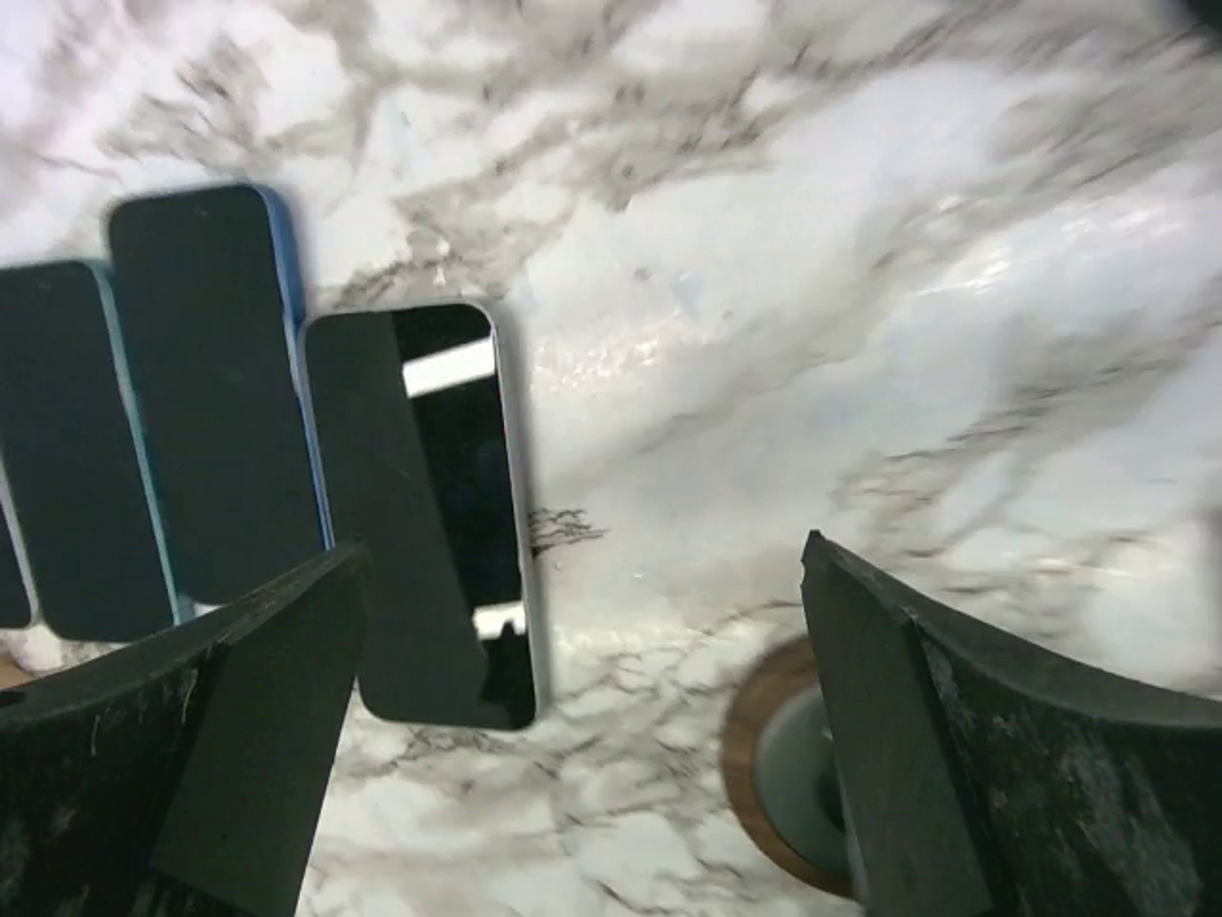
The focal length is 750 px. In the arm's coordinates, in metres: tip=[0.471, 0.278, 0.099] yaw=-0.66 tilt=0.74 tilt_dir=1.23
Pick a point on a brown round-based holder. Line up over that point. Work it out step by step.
Brown round-based holder: pixel (787, 669)
Spot straight below the gripper: (674, 477)
Error right in the image: about 0.036 m
Error up in the image: about -0.058 m
Image right, in the arm's axes = (cos(yaw), sin(yaw)) = (cos(-0.66), sin(-0.66)) = (0.790, -0.613)
Image up, in the arm's axes = (-sin(yaw), cos(yaw)) = (0.613, 0.790)
Move = error right * image right + error up * image up = 0.036 * (0.790, -0.613) + (-0.058) * (0.613, 0.790) = (-0.007, -0.068) m
Target = tip + move = (0.471, 0.278) + (-0.007, -0.068) = (0.464, 0.210) m
Distance to move = sqrt((-0.007)^2 + (-0.068)^2) = 0.068 m
Lined up before the move (within 0.02 m)? 0.068 >= 0.02, so no
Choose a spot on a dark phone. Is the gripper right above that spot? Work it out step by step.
Dark phone: pixel (201, 256)
Spot straight below the gripper: (674, 477)
Error right in the image: about -0.157 m
Error up in the image: about 0.072 m
Image right, in the arm's axes = (cos(yaw), sin(yaw)) = (cos(-0.66), sin(-0.66)) = (0.790, -0.613)
Image up, in the arm's axes = (-sin(yaw), cos(yaw)) = (0.613, 0.790)
Move = error right * image right + error up * image up = -0.157 * (0.790, -0.613) + 0.072 * (0.613, 0.790) = (-0.080, 0.153) m
Target = tip + move = (0.471, 0.278) + (-0.080, 0.153) = (0.391, 0.431) m
Distance to move = sqrt((-0.080)^2 + 0.153^2) = 0.173 m
Lined up (within 0.02 m)? 0.173 >= 0.02, so no
